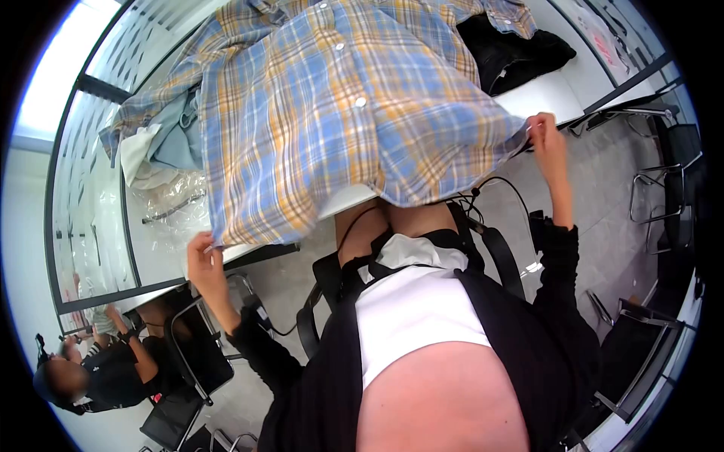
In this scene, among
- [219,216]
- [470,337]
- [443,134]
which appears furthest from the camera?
[219,216]

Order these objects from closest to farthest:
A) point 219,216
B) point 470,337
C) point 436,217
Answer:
point 470,337, point 219,216, point 436,217

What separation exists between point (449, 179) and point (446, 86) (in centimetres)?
14.8

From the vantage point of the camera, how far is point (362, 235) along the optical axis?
0.57 meters

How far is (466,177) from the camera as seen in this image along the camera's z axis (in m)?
0.34

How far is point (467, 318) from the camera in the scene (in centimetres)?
18.6

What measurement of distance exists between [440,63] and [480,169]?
188 millimetres

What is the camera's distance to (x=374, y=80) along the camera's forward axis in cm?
28.0

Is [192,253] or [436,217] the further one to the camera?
[436,217]

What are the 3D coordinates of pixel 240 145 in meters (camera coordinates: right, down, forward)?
(-0.186, -0.126, 0.325)

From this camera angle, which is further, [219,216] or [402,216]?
[402,216]

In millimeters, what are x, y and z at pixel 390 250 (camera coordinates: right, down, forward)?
(67, 53, 452)

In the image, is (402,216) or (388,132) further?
(402,216)

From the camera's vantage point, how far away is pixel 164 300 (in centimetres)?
60.1

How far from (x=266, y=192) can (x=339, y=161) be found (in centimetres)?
10.9

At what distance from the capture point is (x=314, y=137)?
0.28 metres

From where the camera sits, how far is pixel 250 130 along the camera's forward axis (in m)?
0.32

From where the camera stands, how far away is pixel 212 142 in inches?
12.20

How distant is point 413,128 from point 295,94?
0.18 meters

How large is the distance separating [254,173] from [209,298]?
0.660 feet

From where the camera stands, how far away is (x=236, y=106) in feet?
1.08

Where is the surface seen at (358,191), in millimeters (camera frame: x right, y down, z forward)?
(3, -51, 355)

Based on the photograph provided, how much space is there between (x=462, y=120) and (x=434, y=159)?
0.267 ft
